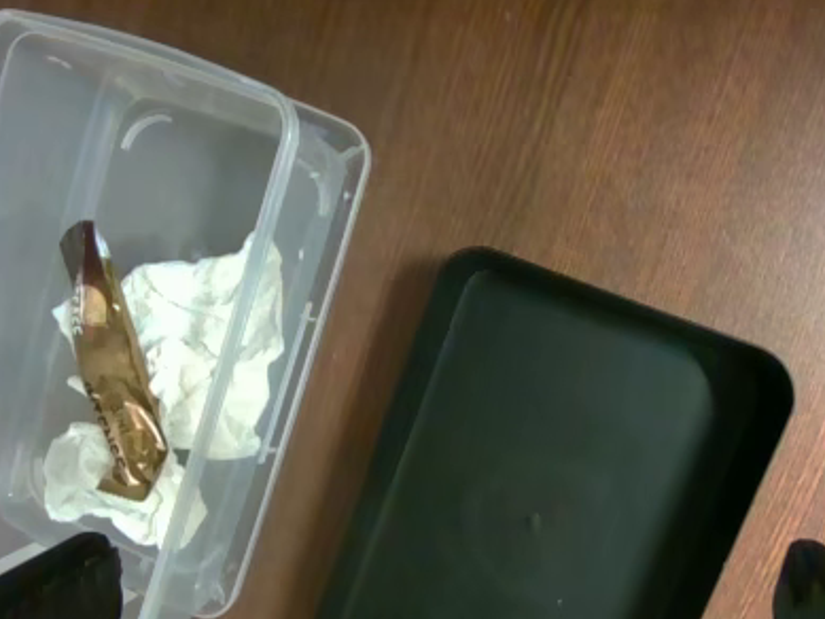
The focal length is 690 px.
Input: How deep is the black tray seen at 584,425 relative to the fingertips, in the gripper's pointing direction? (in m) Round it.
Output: 0.25
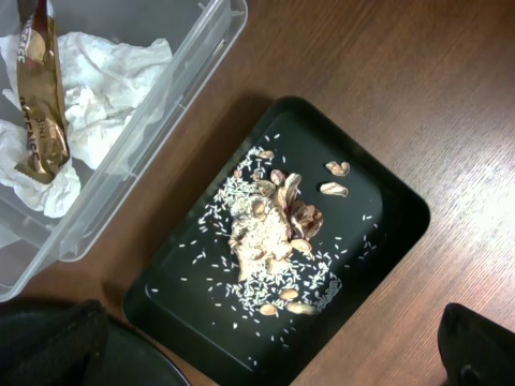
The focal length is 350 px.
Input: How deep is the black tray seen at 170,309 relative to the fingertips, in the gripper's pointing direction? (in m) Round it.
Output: 0.22
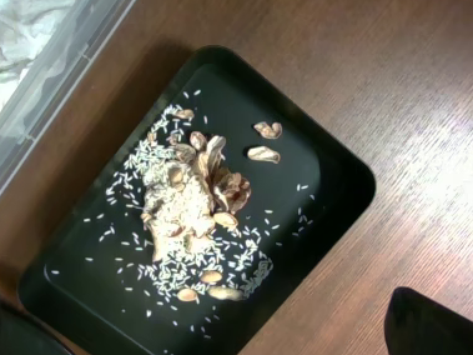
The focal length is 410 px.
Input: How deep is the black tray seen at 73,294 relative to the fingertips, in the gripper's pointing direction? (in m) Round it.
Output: 0.22
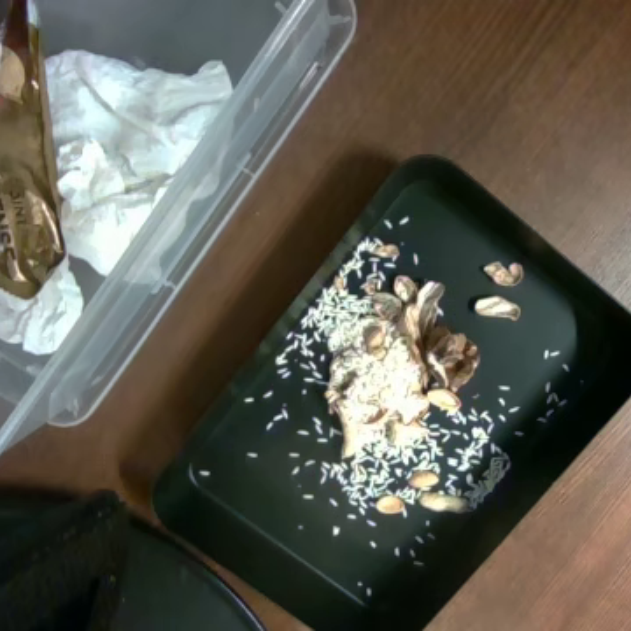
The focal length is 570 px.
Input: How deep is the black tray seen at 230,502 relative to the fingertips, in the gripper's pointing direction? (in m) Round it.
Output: 0.22
